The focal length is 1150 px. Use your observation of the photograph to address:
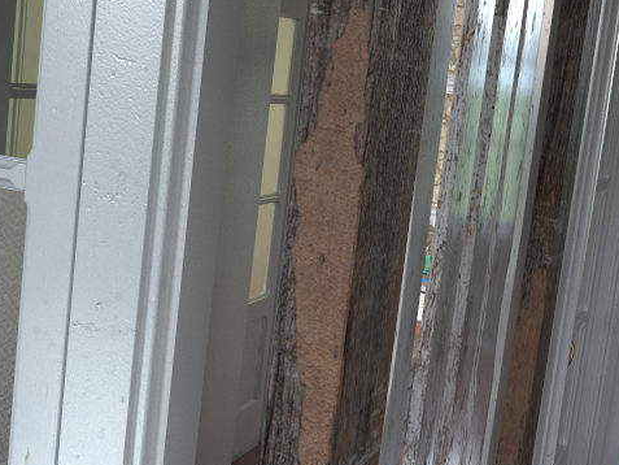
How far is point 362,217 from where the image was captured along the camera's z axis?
40.3 inches

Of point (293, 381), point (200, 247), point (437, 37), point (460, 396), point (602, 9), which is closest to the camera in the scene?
point (293, 381)

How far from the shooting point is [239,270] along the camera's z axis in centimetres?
457

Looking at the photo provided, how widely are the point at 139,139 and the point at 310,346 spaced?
45 centimetres

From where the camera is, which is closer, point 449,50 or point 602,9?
point 449,50

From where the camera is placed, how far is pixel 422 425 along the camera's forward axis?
62.7 inches

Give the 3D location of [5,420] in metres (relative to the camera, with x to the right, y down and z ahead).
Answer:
(-0.40, 0.25, 1.52)

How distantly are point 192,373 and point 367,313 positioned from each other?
18.3 inches

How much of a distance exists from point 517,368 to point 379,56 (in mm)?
1395

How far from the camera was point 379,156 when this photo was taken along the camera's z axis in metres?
1.04

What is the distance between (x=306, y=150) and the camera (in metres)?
1.02

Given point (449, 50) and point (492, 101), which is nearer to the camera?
point (449, 50)

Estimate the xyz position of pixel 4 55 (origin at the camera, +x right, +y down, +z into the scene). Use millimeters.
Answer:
(-389, -226, 1463)

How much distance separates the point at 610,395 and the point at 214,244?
8.56ft

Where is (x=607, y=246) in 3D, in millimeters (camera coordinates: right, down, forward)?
(939, 43, 3626)

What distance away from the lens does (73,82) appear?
1.41 m

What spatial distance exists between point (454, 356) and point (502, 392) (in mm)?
504

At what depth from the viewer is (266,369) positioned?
5.36 metres

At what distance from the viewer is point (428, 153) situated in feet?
4.55

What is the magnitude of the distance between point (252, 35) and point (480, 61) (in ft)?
9.33

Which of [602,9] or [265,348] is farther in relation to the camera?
[265,348]

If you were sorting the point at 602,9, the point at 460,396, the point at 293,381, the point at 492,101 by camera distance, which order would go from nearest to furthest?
the point at 293,381 → the point at 492,101 → the point at 460,396 → the point at 602,9

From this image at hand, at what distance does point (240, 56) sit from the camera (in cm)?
426
